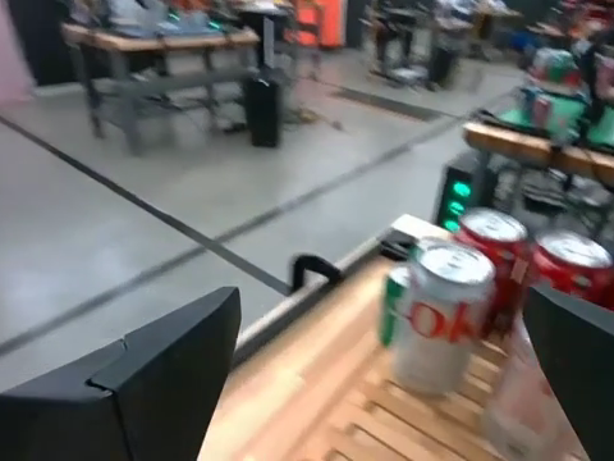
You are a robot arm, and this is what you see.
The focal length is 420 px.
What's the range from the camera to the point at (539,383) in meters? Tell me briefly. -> Somewhere near 0.25 m.
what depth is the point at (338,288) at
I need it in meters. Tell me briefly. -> Estimated at 0.73 m.
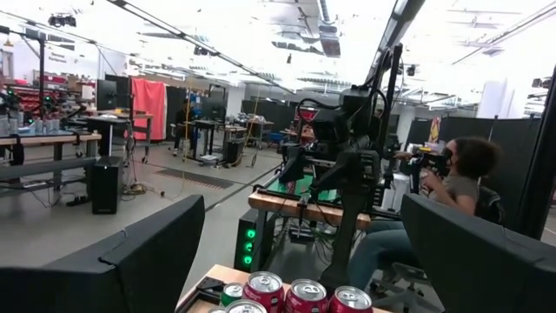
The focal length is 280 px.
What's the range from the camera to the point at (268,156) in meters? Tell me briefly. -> Somewhere near 6.77 m.
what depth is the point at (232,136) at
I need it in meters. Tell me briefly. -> Estimated at 6.10 m.
